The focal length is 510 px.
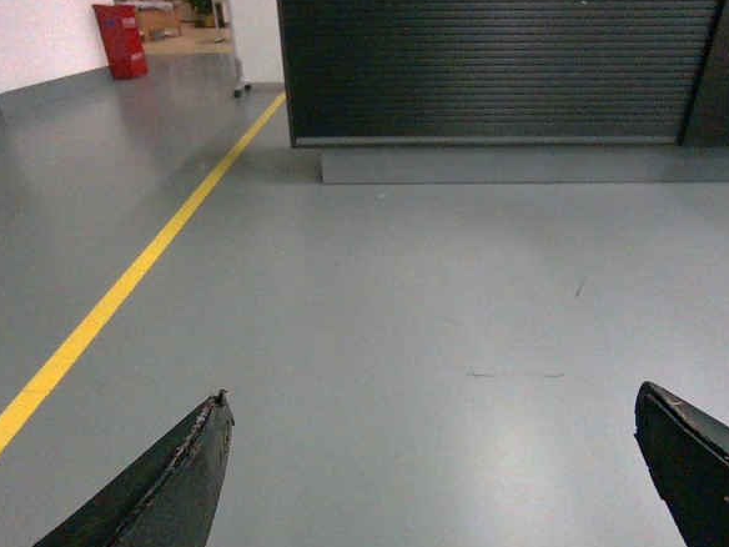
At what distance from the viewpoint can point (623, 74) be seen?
1.526 meters

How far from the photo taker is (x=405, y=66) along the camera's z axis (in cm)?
153.4

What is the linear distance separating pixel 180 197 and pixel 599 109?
4.583 feet

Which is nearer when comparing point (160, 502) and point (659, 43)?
point (160, 502)

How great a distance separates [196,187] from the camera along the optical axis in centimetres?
179.2

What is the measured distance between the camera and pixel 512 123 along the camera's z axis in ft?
5.247

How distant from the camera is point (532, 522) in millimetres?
672

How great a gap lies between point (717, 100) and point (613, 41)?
1.331ft

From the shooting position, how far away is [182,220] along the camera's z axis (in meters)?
1.556

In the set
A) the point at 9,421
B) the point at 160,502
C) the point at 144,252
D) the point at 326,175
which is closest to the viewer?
the point at 160,502

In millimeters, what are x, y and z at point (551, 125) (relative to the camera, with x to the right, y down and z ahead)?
(601, -478, 1600)

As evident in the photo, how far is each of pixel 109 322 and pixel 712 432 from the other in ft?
3.921

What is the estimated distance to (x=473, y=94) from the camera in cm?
156.4

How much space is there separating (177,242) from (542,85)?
3.903ft

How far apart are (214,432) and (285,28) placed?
5.266 feet

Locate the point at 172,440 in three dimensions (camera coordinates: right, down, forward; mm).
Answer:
(-32, 28, 85)

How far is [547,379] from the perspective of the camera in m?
0.913

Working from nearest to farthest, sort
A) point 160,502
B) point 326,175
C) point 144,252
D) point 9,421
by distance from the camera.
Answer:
point 160,502
point 9,421
point 144,252
point 326,175

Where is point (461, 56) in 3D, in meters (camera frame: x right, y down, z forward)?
(0.293, -0.655, 1.515)

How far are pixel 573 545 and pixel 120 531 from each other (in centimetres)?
72.8

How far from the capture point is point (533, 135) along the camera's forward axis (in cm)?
161.6

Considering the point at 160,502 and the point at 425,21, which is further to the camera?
the point at 425,21

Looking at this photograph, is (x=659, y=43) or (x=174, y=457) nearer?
(x=174, y=457)
